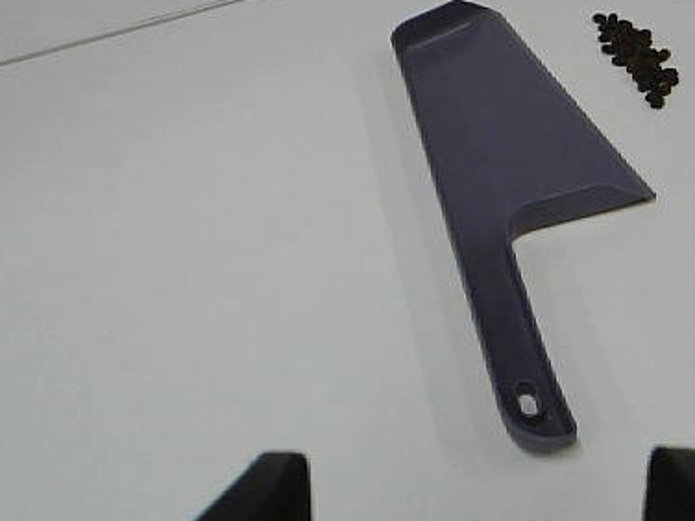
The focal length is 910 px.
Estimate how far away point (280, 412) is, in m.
0.443
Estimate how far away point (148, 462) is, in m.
0.433
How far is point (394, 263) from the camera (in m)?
0.500
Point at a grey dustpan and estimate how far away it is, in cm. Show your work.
Location: (511, 191)
Opposite edges: (451, 241), (646, 184)
Span in pixels = √((646 − 451)² + (241 − 184)²) = 203 px
Physical span ≈ 11.5 cm
Distance = focal length × physical span ÷ span in pixels = 910 × 11.5 ÷ 203 = 51.6 cm
